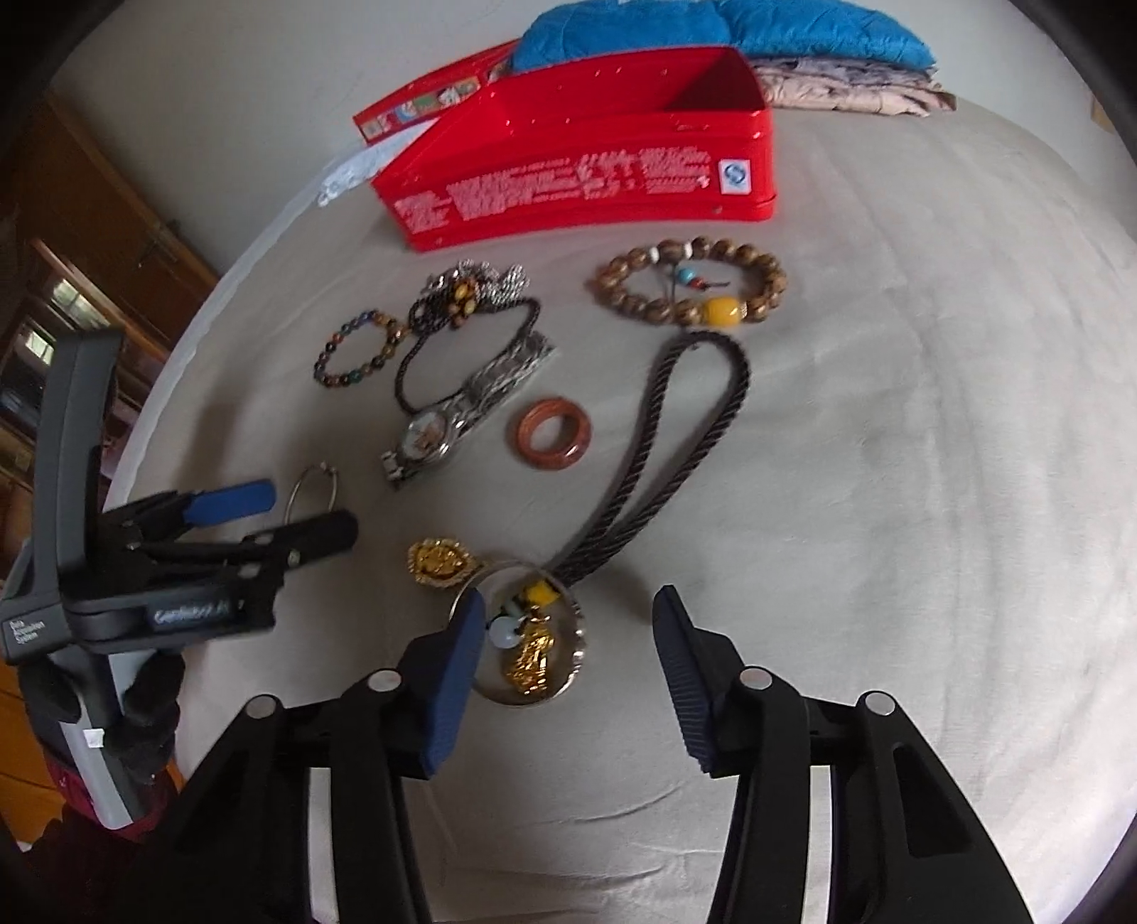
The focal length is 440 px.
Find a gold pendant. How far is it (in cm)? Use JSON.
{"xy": [435, 563], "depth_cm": 15.6}
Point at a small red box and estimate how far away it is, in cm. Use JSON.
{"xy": [629, 136], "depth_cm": 16.5}
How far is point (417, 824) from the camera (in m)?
0.12
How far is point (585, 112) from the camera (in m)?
0.32
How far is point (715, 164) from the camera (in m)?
0.17
